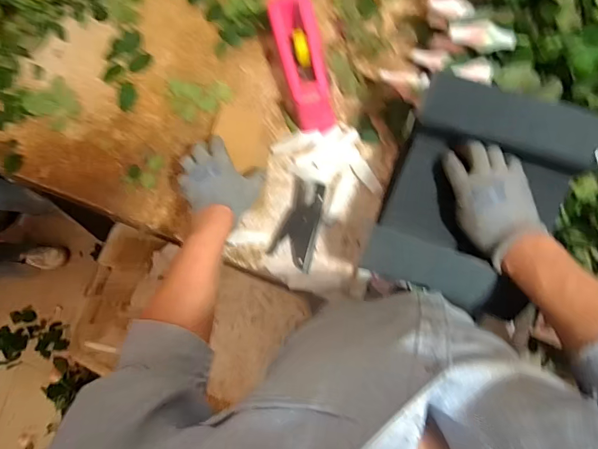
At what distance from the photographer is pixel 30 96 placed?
30.43 inches

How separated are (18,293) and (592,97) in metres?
1.93

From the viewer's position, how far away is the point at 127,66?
74.3 cm

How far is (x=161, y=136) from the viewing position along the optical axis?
0.72 m

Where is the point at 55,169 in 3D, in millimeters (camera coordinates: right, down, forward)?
(-470, -106, 758)

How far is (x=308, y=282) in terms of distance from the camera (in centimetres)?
65.0

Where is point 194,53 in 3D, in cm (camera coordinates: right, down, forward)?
(-19.4, -31.5, 72.5)

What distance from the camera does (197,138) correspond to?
2.351 ft

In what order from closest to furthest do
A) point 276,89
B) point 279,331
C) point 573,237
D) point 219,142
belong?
1. point 573,237
2. point 219,142
3. point 276,89
4. point 279,331

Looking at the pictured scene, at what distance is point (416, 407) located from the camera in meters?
0.22

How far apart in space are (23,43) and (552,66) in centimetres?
94.7

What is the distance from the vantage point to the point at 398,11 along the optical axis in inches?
26.94

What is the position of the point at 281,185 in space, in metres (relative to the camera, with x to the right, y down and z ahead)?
(-0.031, -0.069, 0.693)

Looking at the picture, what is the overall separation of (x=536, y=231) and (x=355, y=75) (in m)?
0.41

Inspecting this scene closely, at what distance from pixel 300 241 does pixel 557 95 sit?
0.44m

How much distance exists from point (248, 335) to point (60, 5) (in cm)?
100.9

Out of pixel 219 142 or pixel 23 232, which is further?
pixel 23 232

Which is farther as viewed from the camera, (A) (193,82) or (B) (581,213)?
(A) (193,82)

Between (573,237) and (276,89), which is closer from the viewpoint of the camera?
(573,237)

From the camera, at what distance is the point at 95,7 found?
0.77 metres

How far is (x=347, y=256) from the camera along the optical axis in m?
0.66

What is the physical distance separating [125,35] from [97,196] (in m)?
0.32

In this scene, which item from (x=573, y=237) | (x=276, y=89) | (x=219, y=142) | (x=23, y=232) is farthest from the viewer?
(x=23, y=232)
